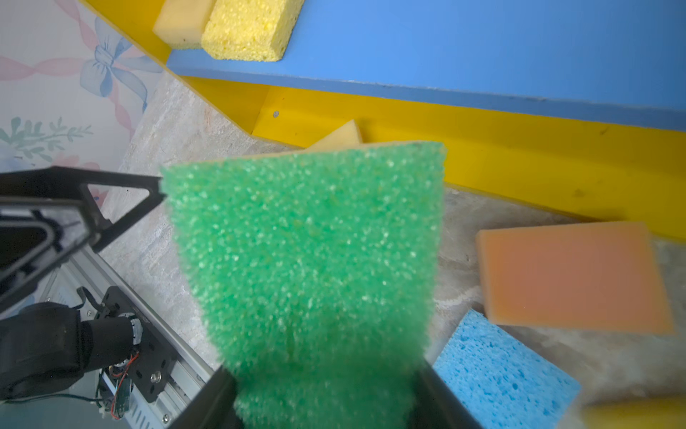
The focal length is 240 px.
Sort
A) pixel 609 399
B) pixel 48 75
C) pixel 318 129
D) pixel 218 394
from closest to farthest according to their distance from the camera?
pixel 218 394
pixel 609 399
pixel 318 129
pixel 48 75

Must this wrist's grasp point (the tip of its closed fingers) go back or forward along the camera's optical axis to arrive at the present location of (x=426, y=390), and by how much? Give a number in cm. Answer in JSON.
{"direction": "back", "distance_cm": 2.3}

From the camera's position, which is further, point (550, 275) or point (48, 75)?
point (48, 75)

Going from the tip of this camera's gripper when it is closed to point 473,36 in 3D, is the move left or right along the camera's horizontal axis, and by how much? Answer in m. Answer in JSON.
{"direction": "right", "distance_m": 0.078}

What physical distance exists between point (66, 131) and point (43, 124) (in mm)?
30

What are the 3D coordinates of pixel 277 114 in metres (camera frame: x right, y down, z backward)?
(-0.068, -0.134, -0.344)

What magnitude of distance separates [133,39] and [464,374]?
392 millimetres

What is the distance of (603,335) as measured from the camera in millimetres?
183

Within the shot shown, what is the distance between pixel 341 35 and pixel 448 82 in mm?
78

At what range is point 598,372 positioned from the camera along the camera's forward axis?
0.180 meters

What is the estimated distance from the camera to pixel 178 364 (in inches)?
13.17

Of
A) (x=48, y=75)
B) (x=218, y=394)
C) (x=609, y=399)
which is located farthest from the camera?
(x=48, y=75)

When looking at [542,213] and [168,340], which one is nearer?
[542,213]

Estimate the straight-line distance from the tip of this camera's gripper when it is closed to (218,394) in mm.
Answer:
43

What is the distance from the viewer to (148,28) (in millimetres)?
219

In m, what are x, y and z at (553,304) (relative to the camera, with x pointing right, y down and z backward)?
(0.168, 0.062, -0.175)

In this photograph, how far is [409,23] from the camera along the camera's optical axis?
5.53 inches

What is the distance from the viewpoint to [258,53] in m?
0.175

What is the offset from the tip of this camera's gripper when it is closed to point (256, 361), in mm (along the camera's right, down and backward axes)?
(-18, -12, 27)

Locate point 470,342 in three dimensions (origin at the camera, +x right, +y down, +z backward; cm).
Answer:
(12.2, 10.0, -20.1)

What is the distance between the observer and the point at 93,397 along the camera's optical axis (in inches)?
14.93

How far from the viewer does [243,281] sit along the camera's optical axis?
0.201ft

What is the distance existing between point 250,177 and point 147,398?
43.3cm

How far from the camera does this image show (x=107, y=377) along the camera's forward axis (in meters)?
0.381

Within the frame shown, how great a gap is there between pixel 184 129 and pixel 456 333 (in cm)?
50.3

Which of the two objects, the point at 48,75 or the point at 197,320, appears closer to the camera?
the point at 197,320

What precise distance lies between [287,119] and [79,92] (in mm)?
446
